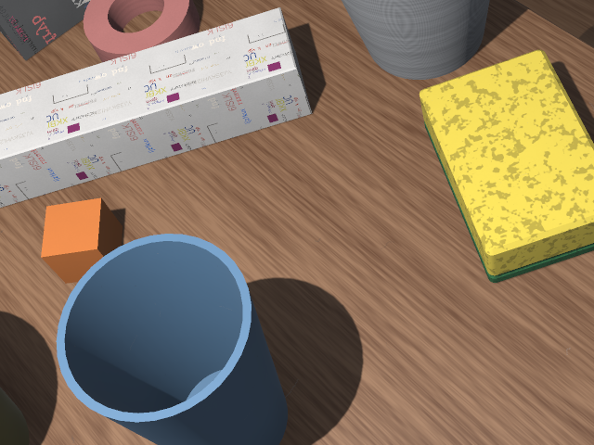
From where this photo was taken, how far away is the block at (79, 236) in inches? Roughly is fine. Roughly 18 inches from the viewpoint.
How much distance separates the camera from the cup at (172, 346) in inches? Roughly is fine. Close to 16 inches.
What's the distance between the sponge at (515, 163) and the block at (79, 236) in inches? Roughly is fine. Estimated: 8 inches.
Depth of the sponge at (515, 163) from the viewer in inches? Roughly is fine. Around 16 inches.
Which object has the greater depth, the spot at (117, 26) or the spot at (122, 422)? Farther: the spot at (117, 26)
